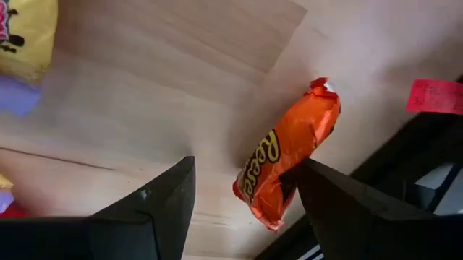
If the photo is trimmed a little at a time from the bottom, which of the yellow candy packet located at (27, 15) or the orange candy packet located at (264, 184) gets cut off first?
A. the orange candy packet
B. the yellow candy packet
A.
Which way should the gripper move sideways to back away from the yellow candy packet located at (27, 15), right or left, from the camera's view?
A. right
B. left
A.
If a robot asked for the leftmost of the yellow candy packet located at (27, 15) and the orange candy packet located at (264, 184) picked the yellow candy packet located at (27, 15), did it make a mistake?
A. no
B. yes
A.
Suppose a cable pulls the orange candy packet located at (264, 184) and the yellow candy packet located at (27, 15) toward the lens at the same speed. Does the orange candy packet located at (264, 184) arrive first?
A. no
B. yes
A.
